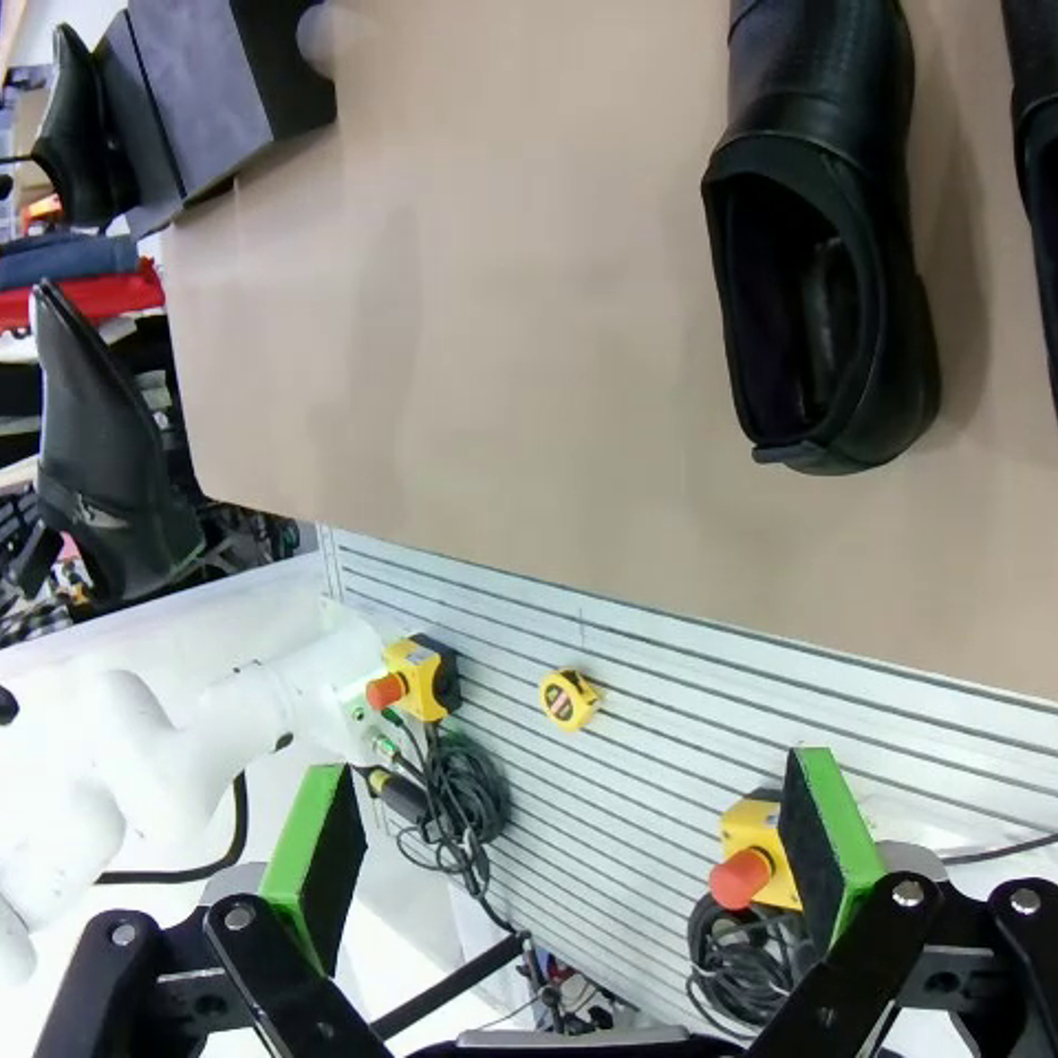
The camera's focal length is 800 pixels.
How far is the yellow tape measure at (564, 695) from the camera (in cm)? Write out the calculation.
Physical span: about 5.9 cm
Edges: (546, 677), (588, 719)
Span in the image = sqrt((588 - 546)^2 + (719 - 677)^2) = 59 px
Depth = focal length * physical span / span in the image = 800 * 5.9 / 59 = 80.0 cm
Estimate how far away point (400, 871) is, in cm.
117.8
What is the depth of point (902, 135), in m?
0.271
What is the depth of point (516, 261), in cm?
48.4
